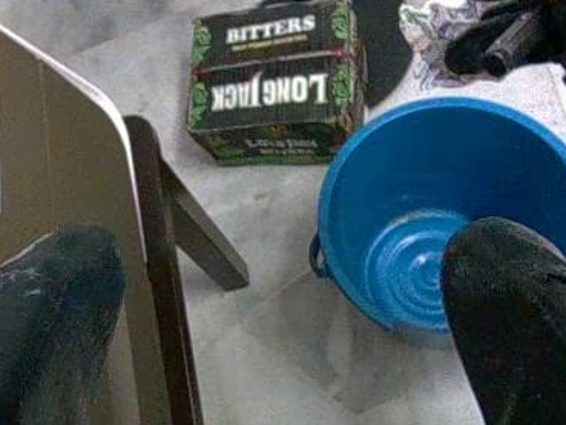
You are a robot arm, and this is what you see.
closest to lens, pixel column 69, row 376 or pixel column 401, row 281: pixel column 69, row 376
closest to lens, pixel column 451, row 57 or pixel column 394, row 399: pixel column 451, row 57
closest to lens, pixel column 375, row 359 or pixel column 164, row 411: pixel column 164, row 411
